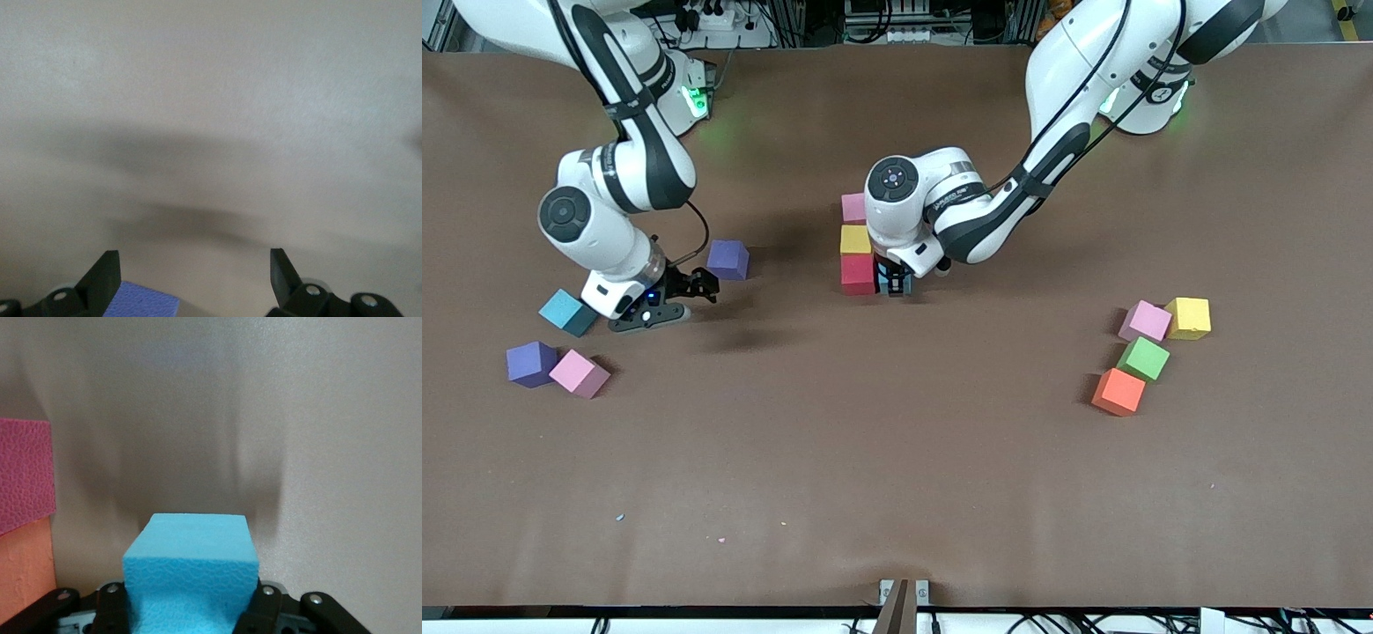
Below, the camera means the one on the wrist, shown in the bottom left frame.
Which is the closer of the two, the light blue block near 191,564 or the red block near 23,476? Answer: light blue block
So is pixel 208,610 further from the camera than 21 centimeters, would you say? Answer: No.
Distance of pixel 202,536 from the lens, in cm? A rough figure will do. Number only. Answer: 13
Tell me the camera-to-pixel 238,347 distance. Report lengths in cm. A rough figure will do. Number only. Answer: 15
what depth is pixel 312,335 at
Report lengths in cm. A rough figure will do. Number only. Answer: 15
